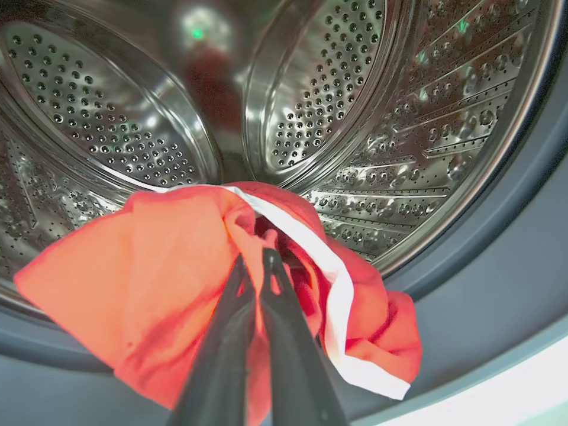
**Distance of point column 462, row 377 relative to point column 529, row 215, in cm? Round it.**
around 9 cm

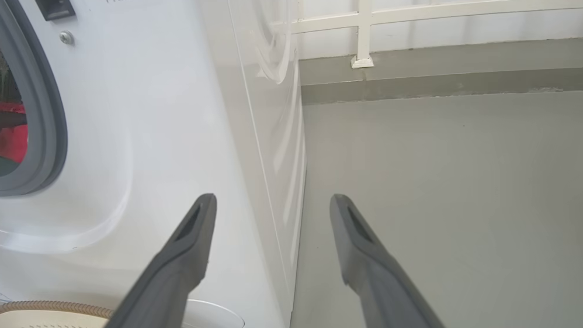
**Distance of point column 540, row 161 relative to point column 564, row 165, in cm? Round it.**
around 4 cm

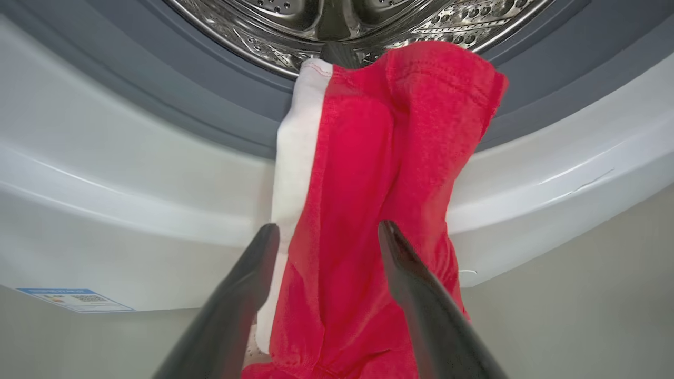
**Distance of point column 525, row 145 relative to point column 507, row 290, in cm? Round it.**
around 38 cm

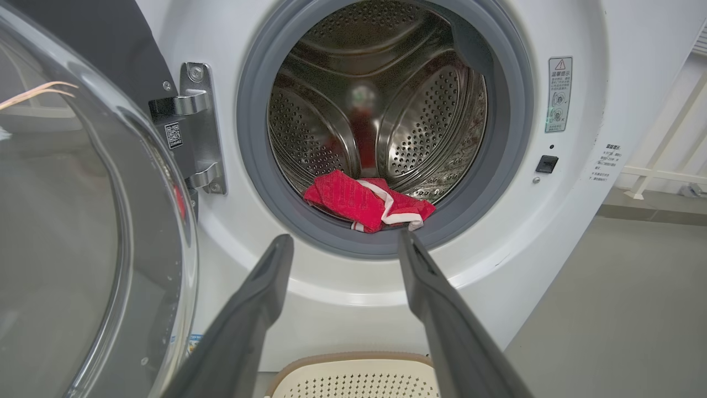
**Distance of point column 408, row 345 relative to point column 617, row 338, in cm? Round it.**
around 58 cm

